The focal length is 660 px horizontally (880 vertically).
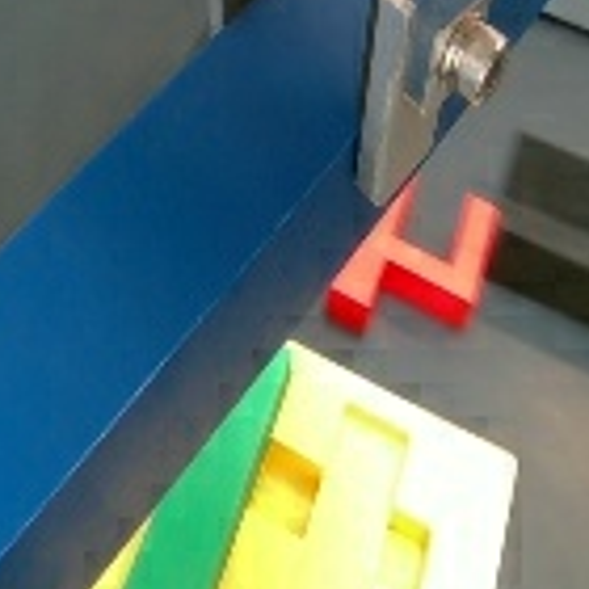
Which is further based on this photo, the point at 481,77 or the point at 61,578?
the point at 61,578

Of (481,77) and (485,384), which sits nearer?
(481,77)

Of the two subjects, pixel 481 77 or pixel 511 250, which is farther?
pixel 511 250

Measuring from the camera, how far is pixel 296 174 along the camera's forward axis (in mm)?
145

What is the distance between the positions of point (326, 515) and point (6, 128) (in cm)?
28.1

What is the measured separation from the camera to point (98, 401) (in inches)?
4.96

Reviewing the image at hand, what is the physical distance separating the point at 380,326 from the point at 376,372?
0.027 metres

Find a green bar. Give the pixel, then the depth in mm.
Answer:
(187, 582), 319 mm

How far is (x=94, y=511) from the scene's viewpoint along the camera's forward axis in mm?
135

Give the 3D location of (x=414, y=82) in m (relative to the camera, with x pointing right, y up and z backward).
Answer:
(0.023, 0.031, -0.125)

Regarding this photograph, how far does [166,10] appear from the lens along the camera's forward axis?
1.766ft

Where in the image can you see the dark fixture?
(586, 246)

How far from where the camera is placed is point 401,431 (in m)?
0.384

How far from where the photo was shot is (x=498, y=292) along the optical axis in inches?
19.08

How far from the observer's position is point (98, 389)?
127mm

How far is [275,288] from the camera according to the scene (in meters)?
0.154

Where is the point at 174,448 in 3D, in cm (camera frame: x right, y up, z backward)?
(-2.8, -2.6, -15.3)

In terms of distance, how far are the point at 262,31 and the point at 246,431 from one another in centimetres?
21.6

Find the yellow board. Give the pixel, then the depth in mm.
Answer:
(422,582), 352 mm

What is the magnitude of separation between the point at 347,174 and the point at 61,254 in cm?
6.5
